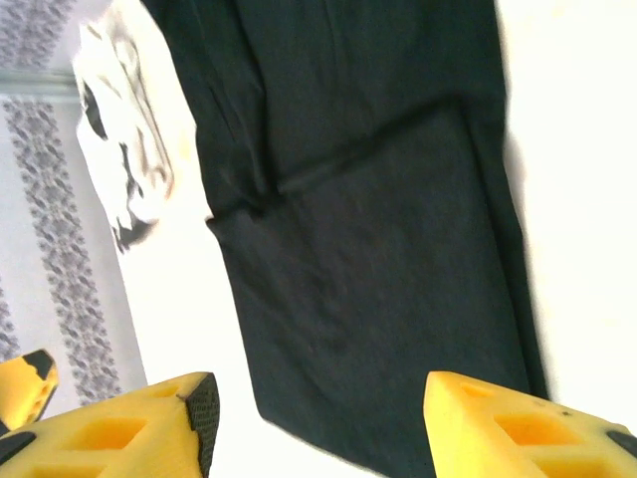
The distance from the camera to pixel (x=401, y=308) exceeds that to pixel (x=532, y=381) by five centimetres.
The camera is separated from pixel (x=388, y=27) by twenty centimetres.
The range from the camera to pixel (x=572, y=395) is eighteen centimetres.
